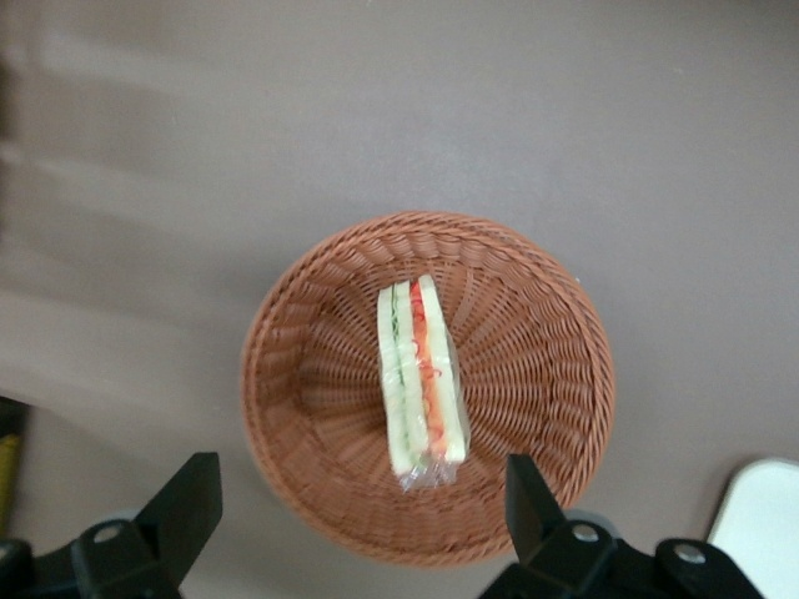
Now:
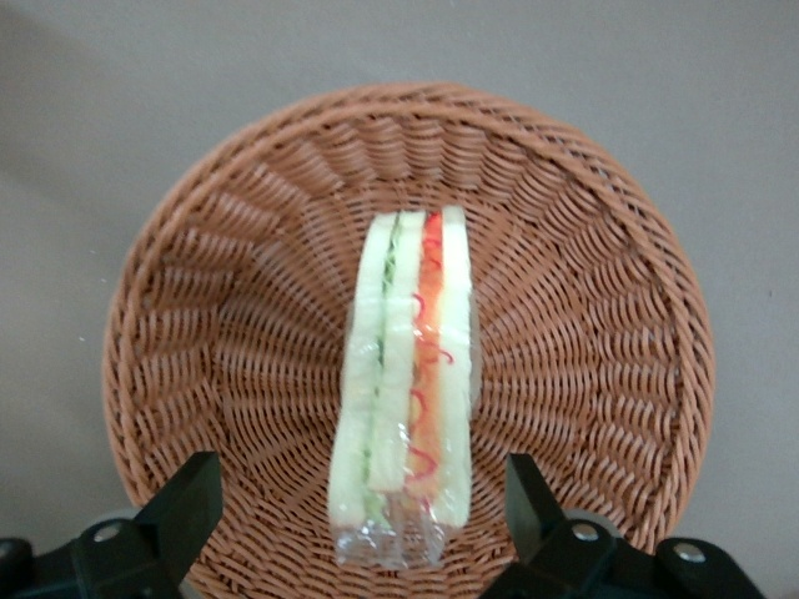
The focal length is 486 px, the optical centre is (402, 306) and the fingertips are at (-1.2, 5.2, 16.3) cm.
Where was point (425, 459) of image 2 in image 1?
[437, 431]
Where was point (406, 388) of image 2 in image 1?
[419, 396]
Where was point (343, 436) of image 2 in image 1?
[391, 428]
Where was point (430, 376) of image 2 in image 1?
[430, 385]
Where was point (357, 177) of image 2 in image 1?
[362, 269]
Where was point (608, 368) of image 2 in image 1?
[557, 385]
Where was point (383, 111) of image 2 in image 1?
[369, 237]
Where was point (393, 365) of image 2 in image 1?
[409, 384]
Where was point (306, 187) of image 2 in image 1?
[333, 284]
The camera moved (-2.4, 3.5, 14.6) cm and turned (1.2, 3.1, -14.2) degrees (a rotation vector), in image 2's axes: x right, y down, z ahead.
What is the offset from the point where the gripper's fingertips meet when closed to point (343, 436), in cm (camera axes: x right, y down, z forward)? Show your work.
Match in image 1: (391, 428)
Lens distortion: small
Without the rotation = (391, 428) rotated by (-1.2, -3.1, 14.2) degrees = (334, 430)
Disparity in x = 334 − 343 = -9 px, too small to triangulate
Depth ≈ 16.8 cm
Right of the camera = (x − centre x) × depth / focal length = (343 − 402) × 16.8 / 486 = -2.0 cm
Down from the camera = (y − centre y) × depth / focal length = (436 − 306) × 16.8 / 486 = 4.5 cm
Offset = (right, down, depth) − fingertips = (-2.0, 4.5, 16.8) − (-1.2, 5.2, 16.3) = (-0.8, -0.7, 0.5) cm
Between the fingers? maybe
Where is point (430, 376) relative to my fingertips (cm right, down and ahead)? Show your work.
Match in image 1: (430, 385)
Lens distortion: small
Without the rotation = (430, 385) rotated by (-1.2, -3.1, 14.2) degrees = (382, 397)
Disparity in x = 382 − 430 = -48 px
Pixels from centre = 382 − 402 = -20 px
Depth = (focal length × move right − pixels from centre × move ahead) / disparity = (486 × (-2.4) − (-20) × 14.6) / (-48) = (-1166.4 − (-292)) / (-48) = -874.4 / (-48) = 18.2 cm
Right of the camera = (x − centre x) × depth / focal length = (430 − 402) × 18.2 / 486 = 1.0 cm
Down from the camera = (y − centre y) × depth / focal length = (376 − 306) × 18.2 / 486 = 2.6 cm
Offset = (right, down, depth) − fingertips = (1.0, 2.6, 18.2) − (-1.2, 5.2, 16.3) = (2.2, -2.6, 1.9) cm
Between the fingers? no
